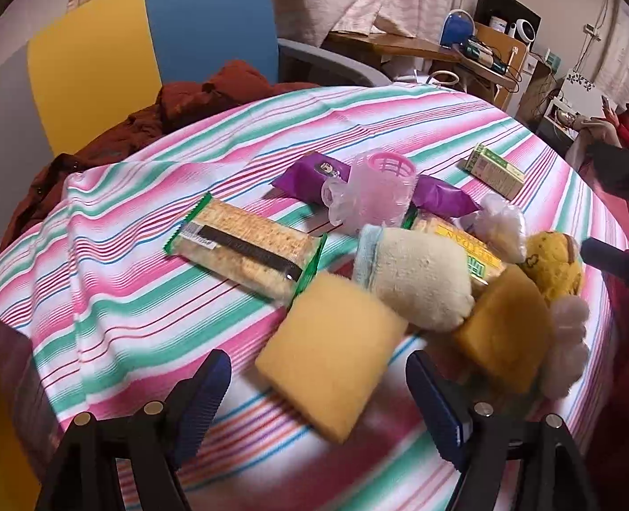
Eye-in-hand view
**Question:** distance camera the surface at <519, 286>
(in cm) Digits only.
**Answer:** 14

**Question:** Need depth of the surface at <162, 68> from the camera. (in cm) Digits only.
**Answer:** 53

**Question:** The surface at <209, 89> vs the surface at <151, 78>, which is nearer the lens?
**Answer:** surface at <209, 89>

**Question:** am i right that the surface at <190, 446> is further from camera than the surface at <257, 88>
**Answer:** No

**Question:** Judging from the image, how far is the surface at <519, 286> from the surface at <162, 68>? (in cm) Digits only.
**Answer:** 86

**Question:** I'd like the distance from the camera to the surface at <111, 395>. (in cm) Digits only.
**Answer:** 12

